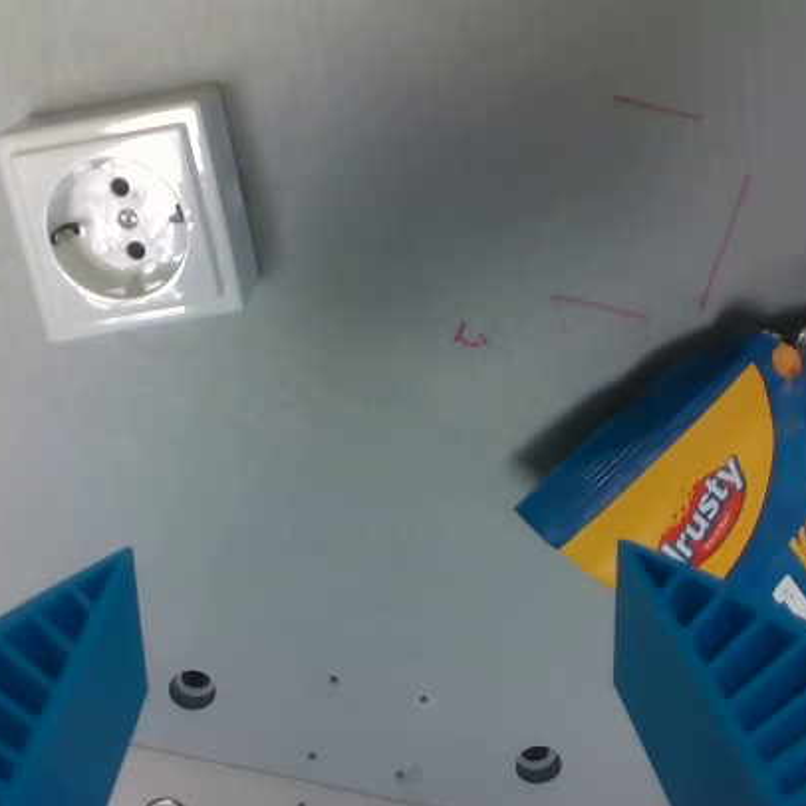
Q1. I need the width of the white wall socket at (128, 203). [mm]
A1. 68 millimetres.

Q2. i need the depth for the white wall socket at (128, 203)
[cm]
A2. 36.5 centimetres.

